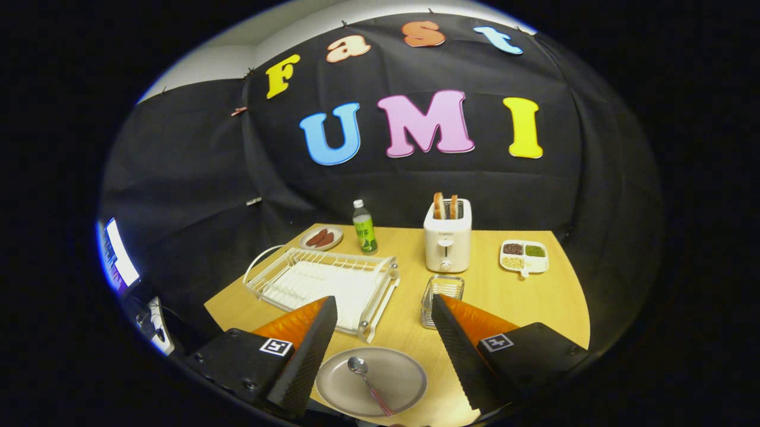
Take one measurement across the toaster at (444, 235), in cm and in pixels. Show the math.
True size ≈ 11.6 cm
Edge pixels: (424, 235), (470, 235)
Size in the image = 470 - 424 = 46 px
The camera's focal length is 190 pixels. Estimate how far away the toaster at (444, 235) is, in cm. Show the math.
Distance from the camera = focal length · true size / size in the image = 190 · 11.6 / 46 = 47.9 cm
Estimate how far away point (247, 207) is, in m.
0.908
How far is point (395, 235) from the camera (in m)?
0.793
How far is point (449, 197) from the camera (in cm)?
75.9
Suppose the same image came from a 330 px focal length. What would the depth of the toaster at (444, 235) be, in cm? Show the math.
Distance from the camera = focal length · true size / size in the image = 330 · 11.6 / 46 = 83.2 cm
